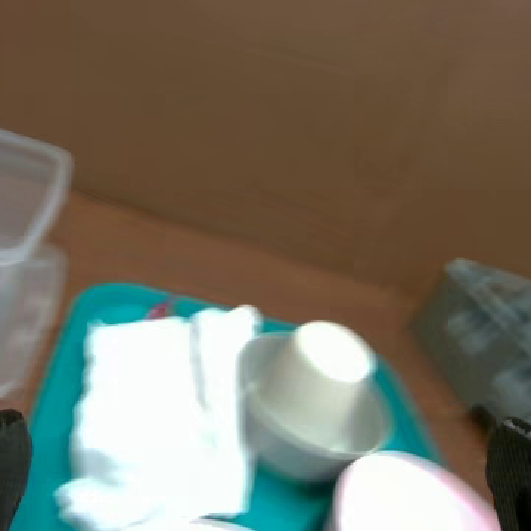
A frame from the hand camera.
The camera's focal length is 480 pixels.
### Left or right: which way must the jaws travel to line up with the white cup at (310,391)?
right

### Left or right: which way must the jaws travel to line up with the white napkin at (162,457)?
left

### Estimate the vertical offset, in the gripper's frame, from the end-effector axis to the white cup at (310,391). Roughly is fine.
down by 136 millimetres

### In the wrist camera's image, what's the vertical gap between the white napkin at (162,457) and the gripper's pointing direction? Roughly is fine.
down by 154 millimetres

